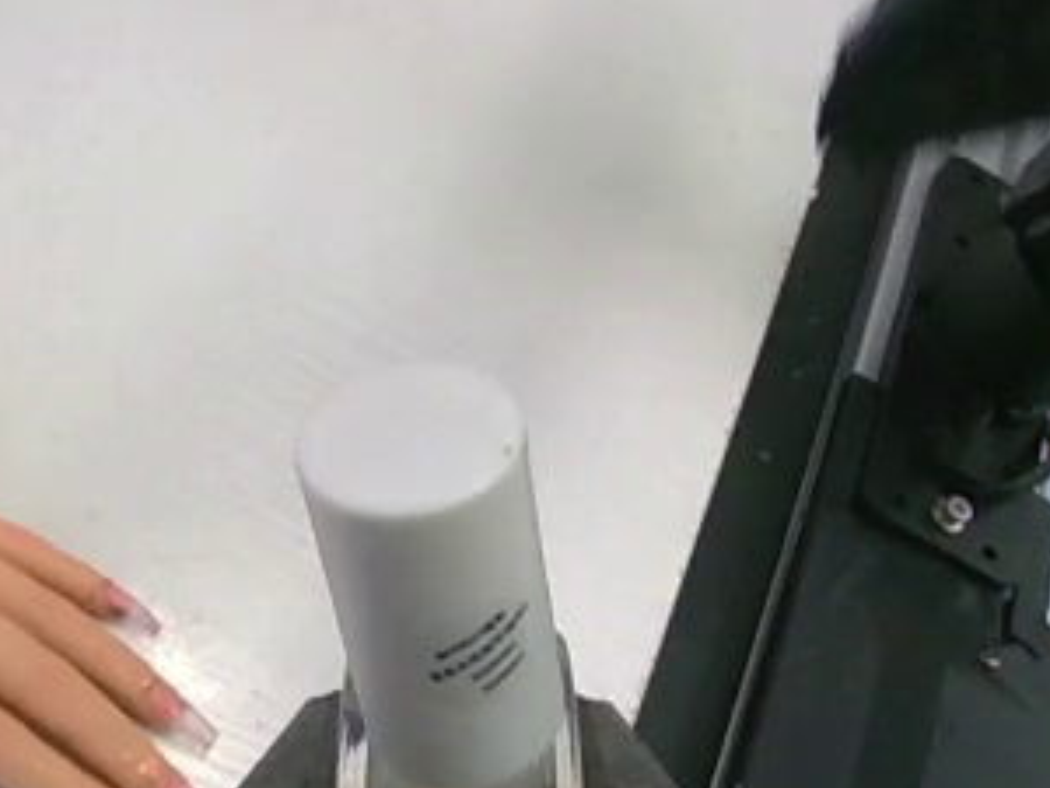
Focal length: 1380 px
If the screen darkens row by row starting at the bottom, which of the bottle seen at <460, 751> or the white rounded cap seen at <414, 460> goes dark first?
=> the bottle
If you convert top-origin pixel y to y-up coordinates using y' = height - y, which has the smaller y', the bottle seen at <460, 751> or the white rounded cap seen at <414, 460>?
=> the bottle
